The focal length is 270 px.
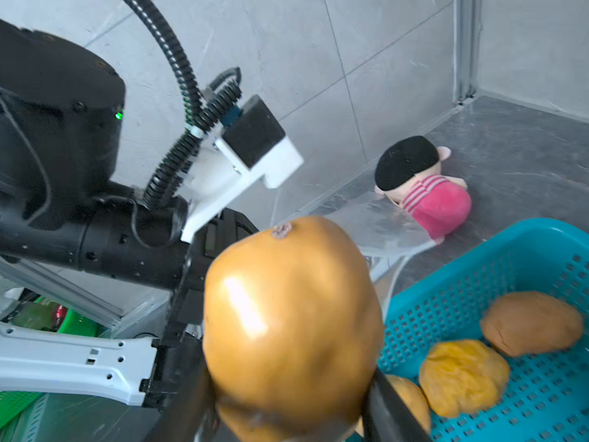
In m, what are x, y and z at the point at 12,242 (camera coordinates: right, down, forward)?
(-0.155, 0.011, 0.146)

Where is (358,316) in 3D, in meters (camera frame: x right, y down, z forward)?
(0.018, 0.025, 0.074)

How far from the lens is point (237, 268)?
7.2 centimetres

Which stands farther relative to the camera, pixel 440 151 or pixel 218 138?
pixel 440 151

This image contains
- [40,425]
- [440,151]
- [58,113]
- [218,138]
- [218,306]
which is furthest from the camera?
[40,425]

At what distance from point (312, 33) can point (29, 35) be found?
46.6 cm

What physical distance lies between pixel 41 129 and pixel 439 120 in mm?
716

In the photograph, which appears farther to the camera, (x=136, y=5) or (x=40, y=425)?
(x=40, y=425)

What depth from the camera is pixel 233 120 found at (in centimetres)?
15.3

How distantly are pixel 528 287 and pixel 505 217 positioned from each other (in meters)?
0.14

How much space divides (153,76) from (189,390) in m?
0.51

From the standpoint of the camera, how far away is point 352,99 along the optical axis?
584 millimetres

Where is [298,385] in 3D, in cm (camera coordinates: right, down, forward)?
(0.1, 4.1, 7.1)

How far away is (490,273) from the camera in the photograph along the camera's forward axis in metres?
0.31

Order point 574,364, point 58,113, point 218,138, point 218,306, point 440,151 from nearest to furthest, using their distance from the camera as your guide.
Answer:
point 218,306 → point 58,113 → point 218,138 → point 574,364 → point 440,151

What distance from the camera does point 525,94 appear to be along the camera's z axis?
547 millimetres

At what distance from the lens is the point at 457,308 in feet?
1.05

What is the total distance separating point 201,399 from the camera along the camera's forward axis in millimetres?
69

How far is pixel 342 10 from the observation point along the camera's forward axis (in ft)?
1.61

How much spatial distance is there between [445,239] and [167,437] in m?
0.47

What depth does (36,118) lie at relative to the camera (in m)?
0.11

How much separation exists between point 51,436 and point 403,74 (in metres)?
1.01
